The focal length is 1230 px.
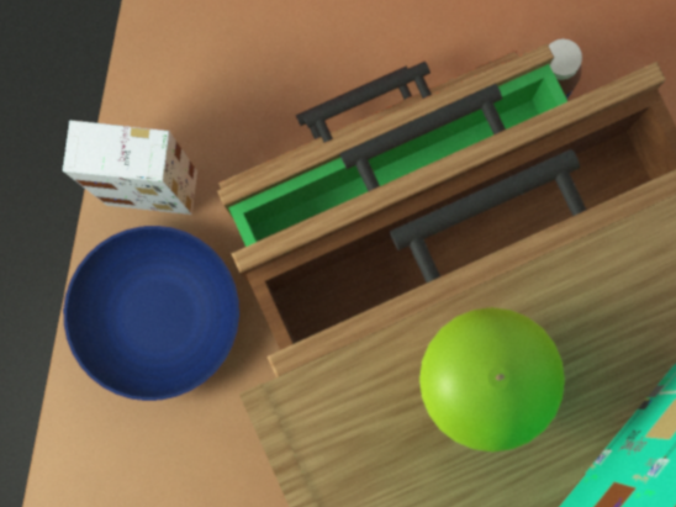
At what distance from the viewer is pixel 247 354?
1086mm

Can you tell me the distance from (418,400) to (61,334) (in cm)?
59.1

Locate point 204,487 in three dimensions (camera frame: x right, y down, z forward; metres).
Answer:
(-0.116, 0.203, 1.072)

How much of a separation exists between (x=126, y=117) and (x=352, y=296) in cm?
42.1

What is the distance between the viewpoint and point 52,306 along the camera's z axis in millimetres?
1935

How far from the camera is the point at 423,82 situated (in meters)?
0.951

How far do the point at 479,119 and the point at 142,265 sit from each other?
0.329 m

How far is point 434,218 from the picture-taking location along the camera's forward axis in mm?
634

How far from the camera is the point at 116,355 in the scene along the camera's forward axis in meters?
1.078

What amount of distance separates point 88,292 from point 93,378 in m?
0.078

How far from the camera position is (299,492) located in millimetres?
568

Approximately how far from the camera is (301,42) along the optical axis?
1121 millimetres

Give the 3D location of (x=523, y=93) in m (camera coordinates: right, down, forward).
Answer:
(0.143, -0.124, 0.949)

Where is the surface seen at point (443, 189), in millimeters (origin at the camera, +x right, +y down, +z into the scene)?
(61, -37, 715)

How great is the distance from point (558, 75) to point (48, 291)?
1.152 meters

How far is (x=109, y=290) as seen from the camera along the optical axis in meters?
1.087

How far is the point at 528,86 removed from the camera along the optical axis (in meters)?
0.934
